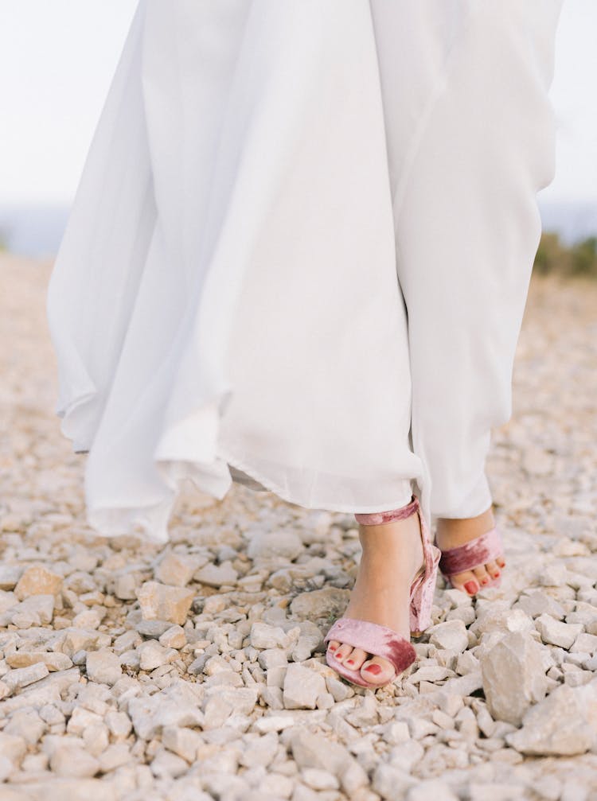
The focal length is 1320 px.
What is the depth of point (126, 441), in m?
1.214
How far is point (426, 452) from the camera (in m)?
1.356
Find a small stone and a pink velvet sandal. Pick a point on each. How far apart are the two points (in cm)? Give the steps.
Small stone: pixel (504, 673), depth ≈ 122.5 cm
Pink velvet sandal: pixel (383, 634), depth ≈ 131.4 cm
Difference across the image ≈ 10.9 cm
Depth difference = 131.4 - 122.5 = 8.9 cm
Total distance = sqrt(difference across the image^2 + depth difference^2) = sqrt(10.9^2 + 8.9^2) = 14.1 cm
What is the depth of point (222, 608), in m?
1.469
